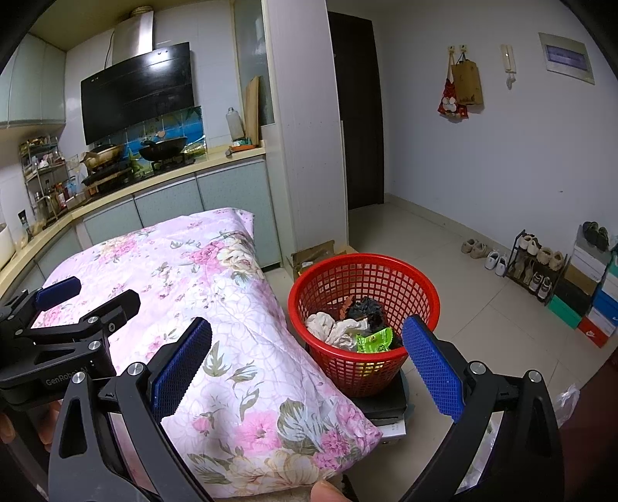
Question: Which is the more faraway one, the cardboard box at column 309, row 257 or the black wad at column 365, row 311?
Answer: the cardboard box

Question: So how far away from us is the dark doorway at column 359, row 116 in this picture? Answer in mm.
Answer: roughly 1939mm

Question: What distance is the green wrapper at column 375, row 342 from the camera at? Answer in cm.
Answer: roughly 28.8cm

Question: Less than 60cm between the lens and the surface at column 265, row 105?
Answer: no

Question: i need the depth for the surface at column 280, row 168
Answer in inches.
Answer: roughly 40.9in

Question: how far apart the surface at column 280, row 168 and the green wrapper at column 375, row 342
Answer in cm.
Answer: roughly 93.0cm

